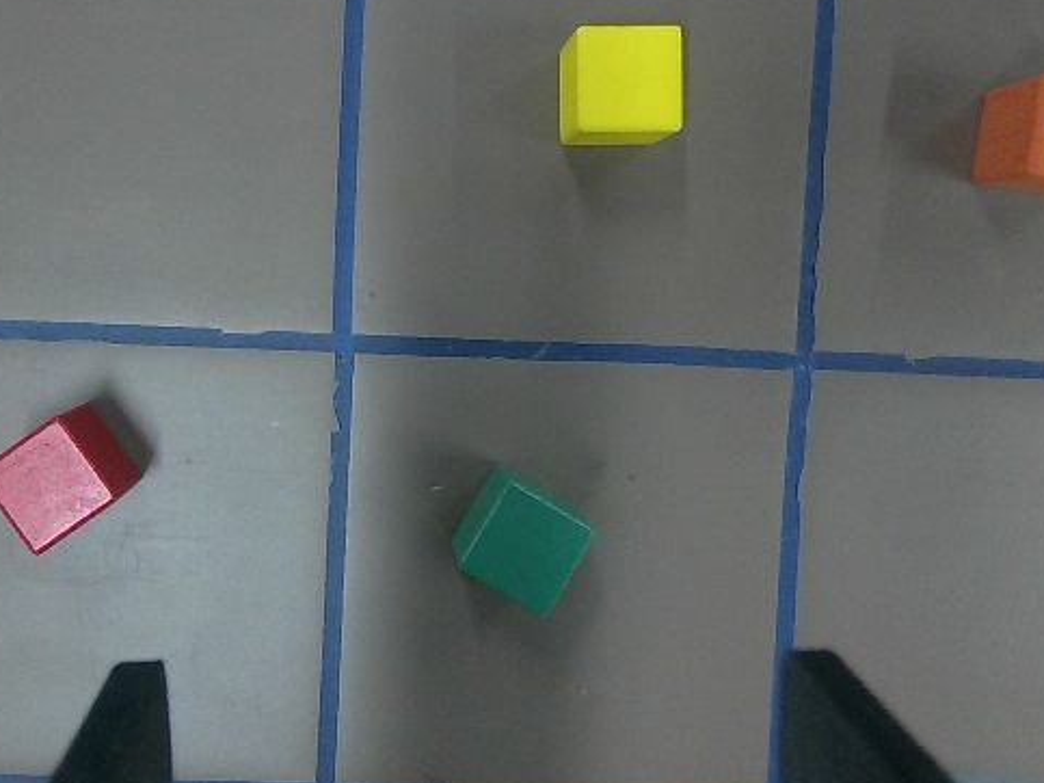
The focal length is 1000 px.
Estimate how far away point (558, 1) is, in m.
0.52
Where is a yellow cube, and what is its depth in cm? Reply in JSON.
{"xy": [621, 70], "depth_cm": 46.8}
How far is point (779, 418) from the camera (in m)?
0.53
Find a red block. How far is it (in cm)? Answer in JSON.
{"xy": [52, 481], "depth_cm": 47.0}
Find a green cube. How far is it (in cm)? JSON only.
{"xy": [519, 541], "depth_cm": 47.4}
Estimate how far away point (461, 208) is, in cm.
51.9
